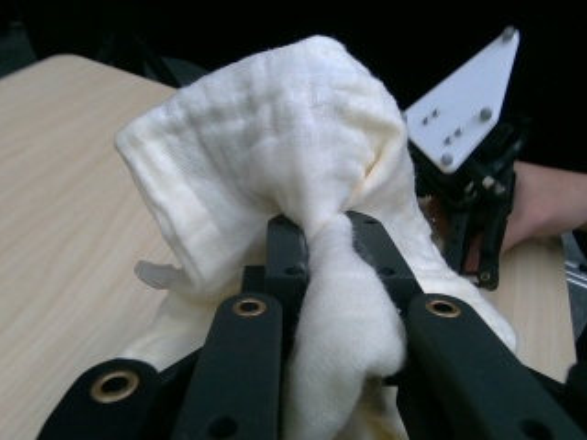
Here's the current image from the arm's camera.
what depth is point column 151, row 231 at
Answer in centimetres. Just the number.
31
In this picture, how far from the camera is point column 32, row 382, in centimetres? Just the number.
22
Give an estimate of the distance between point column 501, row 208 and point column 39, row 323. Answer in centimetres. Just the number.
31
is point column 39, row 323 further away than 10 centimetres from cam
yes
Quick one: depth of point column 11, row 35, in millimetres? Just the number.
1830
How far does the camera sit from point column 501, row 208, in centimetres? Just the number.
26
